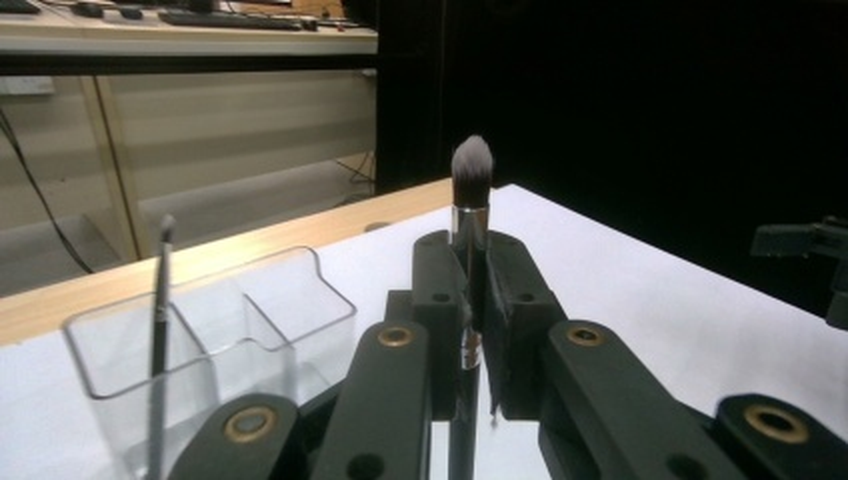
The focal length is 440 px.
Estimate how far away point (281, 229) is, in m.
0.530
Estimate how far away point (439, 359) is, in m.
0.079
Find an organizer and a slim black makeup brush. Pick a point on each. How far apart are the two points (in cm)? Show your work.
Organizer: pixel (261, 319), depth ≈ 25.0 cm
Slim black makeup brush: pixel (473, 165), depth ≈ 8.8 cm
Gap across the image ≈ 12.1 cm
Depth gap = 25.0 − 8.8 = 16.2 cm
Total distance = √(gap across the image² + depth gap²) = √(12.1² + 16.2²) = 20.2 cm
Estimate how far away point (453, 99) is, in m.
1.512
